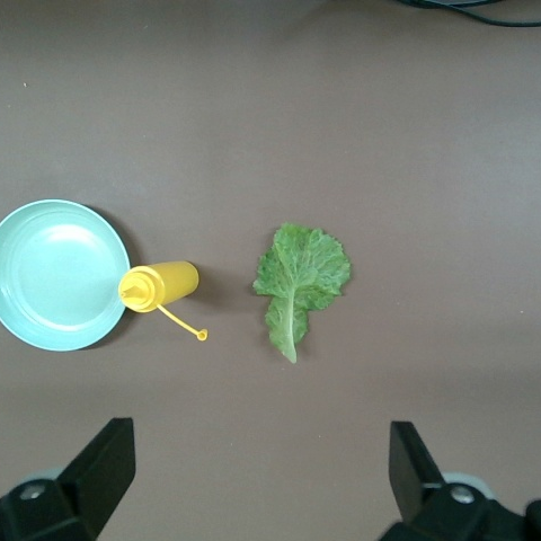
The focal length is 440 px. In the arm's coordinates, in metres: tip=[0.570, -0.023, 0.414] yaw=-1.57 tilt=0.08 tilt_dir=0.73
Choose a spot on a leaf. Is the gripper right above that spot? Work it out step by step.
Leaf: pixel (303, 271)
Where the gripper would land: (300, 301)
Error right in the image ≈ 0.005 m
Error up in the image ≈ 0.039 m
Image right, in the arm's axes = (cos(yaw), sin(yaw)) = (cos(-1.57), sin(-1.57)) = (0.001, -1.000)
Image up, in the arm's axes = (-sin(yaw), cos(yaw)) = (1.000, 0.001)
Move = error right × image right + error up × image up = 0.005 × (0.001, -1.000) + 0.039 × (1.000, 0.001) = (0.039, -0.005) m
Target = tip + move = (0.570, -0.023) + (0.039, -0.005) = (0.609, -0.028) m
Distance to move = √(0.039² + (-0.005)²) = 0.039 m
Lined up (within 0.02 m)? 0.039 ≥ 0.02, so no
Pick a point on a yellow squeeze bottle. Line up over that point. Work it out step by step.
Yellow squeeze bottle: pixel (148, 286)
Where the gripper would land: (300, 301)
Error right in the image ≈ -0.146 m
Error up in the image ≈ 0.031 m
Image right, in the arm's axes = (cos(yaw), sin(yaw)) = (cos(-1.57), sin(-1.57)) = (0.001, -1.000)
Image up, in the arm's axes = (-sin(yaw), cos(yaw)) = (1.000, 0.001)
Move = error right × image right + error up × image up = -0.146 × (0.001, -1.000) + 0.031 × (1.000, 0.001) = (0.031, 0.146) m
Target = tip + move = (0.570, -0.023) + (0.031, 0.146) = (0.601, 0.123) m
Distance to move = √(0.031² + 0.146²) = 0.149 m
Lined up already (within 0.02 m)? 0.149 ≥ 0.02, so no
